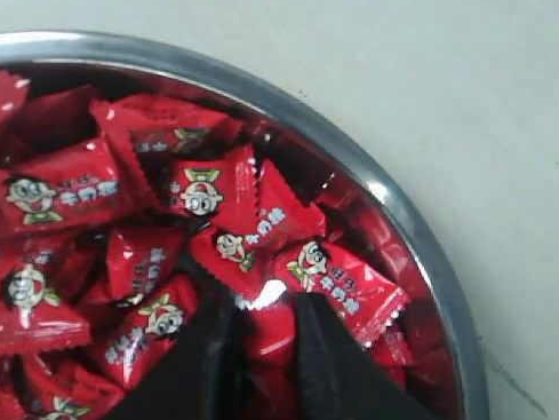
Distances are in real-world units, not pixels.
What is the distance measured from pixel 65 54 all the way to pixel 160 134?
3.1 centimetres

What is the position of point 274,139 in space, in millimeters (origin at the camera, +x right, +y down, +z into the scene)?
(-1, -20, 160)

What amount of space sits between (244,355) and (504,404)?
0.484 ft

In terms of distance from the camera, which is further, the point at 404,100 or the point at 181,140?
the point at 404,100

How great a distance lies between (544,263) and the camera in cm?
19.9

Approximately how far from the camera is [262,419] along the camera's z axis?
0.317ft

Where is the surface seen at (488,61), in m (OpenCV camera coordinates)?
(0.069, -0.049, 0.185)

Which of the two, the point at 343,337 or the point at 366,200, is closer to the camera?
the point at 343,337

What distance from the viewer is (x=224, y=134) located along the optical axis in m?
0.16

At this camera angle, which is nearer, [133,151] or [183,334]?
[183,334]

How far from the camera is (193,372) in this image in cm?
8.5

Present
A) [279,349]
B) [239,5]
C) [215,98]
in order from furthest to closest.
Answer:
[239,5], [215,98], [279,349]

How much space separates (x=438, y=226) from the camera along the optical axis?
0.639 ft

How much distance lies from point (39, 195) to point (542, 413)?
185 millimetres

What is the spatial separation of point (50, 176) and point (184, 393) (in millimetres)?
90

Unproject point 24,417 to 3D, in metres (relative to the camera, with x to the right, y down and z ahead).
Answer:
(-0.070, 0.057, 0.157)

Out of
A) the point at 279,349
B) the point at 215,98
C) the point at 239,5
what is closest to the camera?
the point at 279,349

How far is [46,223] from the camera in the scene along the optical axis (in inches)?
5.87

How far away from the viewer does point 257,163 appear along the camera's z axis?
17.1cm

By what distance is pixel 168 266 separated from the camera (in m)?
0.18

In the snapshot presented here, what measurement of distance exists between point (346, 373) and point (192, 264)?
0.11 metres

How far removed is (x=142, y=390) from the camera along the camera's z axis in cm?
8.0
